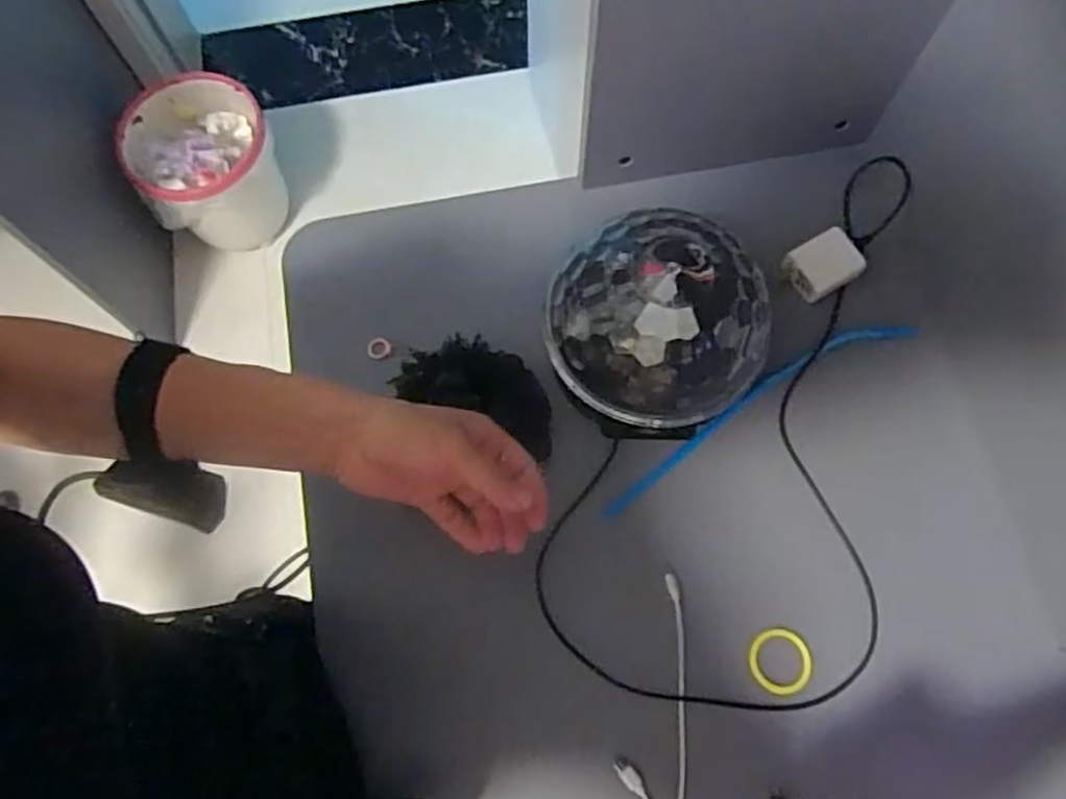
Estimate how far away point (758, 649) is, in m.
0.537
